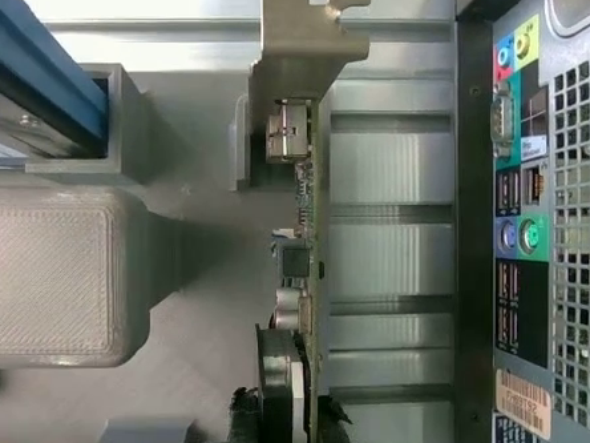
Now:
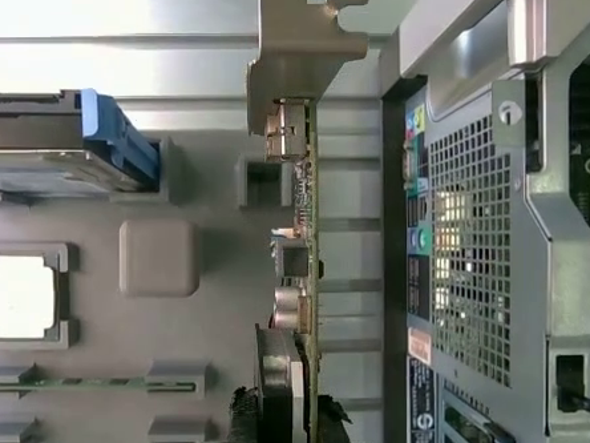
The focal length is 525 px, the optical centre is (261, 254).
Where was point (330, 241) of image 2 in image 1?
[369, 238]
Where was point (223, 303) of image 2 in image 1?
[214, 332]
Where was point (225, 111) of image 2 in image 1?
[222, 44]
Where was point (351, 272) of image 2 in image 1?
[403, 284]
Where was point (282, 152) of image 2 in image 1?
moved
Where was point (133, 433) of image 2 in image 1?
out of view
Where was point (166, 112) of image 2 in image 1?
[131, 42]
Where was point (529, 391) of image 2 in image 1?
out of view
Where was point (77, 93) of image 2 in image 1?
out of view
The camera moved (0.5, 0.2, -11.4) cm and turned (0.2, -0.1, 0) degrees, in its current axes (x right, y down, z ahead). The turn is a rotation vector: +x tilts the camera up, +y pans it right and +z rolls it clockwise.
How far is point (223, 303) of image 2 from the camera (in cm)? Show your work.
In image 1: (214, 332)
Lens distortion: small
Corrected for the turn = (214, 332) rotated by (-0.2, 0.1, 0) degrees = (215, 334)
Disparity in y = 334 - 303 = 31 px
Pixels from centre = 334 - 254 = 80 px
Depth = (focal length * move down - pixels from centre * move ahead) / disparity = (525 * 0.2 - 80 * (-11.4)) / 31 = (105 - (-912)) / 31 = 1017 / 31 = 32.8 cm
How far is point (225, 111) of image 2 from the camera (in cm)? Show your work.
In image 1: (222, 44)
Lens distortion: small
Corrected for the turn = (222, 44) rotated by (-0.2, 0.1, 0) degrees = (223, 46)
Disparity in y = 46 - 111 = -65 px
Pixels from centre = 46 - 254 = -208 px
Depth = (focal length * move down - pixels from centre * move ahead) / disparity = (525 * 0.2 - (-208) * (-11.4)) / (-65) = (105 - 2371.2) / (-65) = -2266.2 / (-65) = 34.9 cm
